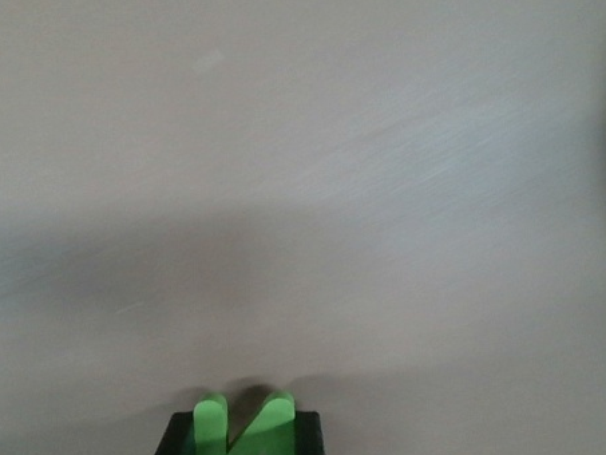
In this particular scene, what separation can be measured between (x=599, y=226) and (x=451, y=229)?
49mm

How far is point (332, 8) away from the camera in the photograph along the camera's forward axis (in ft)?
0.542

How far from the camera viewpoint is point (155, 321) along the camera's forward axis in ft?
0.532

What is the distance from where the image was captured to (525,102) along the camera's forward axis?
169mm

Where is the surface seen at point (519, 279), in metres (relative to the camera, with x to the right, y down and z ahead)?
(0.070, 0.017, 0.170)

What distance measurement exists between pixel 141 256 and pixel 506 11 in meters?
0.139

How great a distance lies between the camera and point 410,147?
0.549ft

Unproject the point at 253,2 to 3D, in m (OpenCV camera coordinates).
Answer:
(-0.016, -0.070, 0.163)

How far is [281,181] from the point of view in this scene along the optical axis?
165 mm

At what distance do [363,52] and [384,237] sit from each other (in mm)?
59

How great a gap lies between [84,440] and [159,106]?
0.110 metres

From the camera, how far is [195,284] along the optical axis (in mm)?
163

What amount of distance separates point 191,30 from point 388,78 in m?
0.063

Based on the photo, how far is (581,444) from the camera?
172 mm

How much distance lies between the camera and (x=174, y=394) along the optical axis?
0.163m

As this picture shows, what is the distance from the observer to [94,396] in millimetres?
161

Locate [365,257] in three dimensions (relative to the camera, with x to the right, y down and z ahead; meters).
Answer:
(0.020, 0.010, 0.167)

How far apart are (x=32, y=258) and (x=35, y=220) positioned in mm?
12
